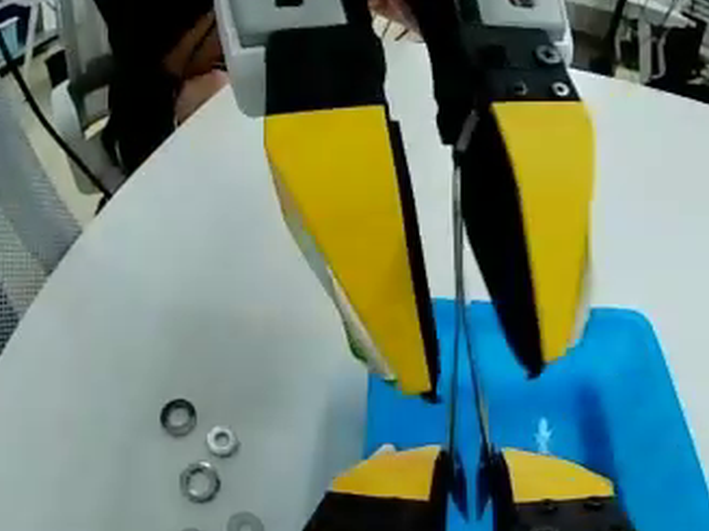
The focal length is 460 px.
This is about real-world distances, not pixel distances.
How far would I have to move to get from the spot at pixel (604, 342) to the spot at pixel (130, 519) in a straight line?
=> 230 mm.
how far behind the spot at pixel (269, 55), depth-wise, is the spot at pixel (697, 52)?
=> 1597 mm.
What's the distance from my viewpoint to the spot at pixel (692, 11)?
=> 1483 mm.
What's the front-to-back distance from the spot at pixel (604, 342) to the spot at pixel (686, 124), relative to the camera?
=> 281 mm.
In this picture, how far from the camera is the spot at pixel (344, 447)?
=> 191 mm.
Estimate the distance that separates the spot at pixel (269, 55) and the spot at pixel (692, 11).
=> 2417 mm.
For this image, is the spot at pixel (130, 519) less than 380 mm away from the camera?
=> Yes.
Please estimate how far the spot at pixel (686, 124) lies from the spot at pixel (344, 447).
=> 580 mm.
